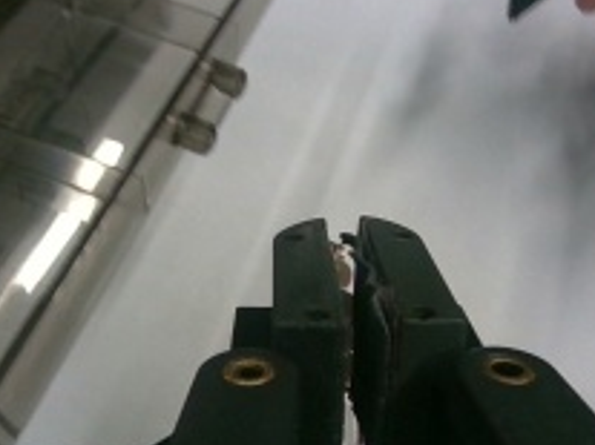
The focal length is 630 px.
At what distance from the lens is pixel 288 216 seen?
27.7 centimetres

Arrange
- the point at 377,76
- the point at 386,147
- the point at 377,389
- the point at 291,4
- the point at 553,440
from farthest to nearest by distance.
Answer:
the point at 291,4 → the point at 377,76 → the point at 386,147 → the point at 377,389 → the point at 553,440

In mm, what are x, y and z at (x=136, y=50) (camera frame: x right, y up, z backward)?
(-81, 87, -317)

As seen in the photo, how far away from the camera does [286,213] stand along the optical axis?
0.911ft

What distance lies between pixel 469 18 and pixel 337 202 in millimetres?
157

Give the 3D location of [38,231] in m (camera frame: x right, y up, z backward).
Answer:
(-0.109, -0.004, -0.259)

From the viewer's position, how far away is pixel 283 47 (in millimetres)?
338

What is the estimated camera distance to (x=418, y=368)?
77mm

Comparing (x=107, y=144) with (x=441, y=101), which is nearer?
(x=107, y=144)

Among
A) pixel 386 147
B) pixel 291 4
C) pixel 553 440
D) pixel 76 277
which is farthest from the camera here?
pixel 291 4

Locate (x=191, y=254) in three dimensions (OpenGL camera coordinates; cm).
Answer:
(-4.5, -1.3, -26.1)

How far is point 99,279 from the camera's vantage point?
0.17 meters

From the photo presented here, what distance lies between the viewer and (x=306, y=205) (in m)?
0.28

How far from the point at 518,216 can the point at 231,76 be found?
0.515ft

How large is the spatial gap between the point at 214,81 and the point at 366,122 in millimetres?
131

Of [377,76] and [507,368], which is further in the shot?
[377,76]

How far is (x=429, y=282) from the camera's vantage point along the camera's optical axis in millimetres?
87

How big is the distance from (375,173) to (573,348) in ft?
0.37

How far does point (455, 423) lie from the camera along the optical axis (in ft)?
0.23

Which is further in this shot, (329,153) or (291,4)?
(291,4)

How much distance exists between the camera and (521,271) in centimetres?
27.2

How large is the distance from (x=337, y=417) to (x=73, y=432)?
168 millimetres

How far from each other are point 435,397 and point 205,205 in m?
0.21
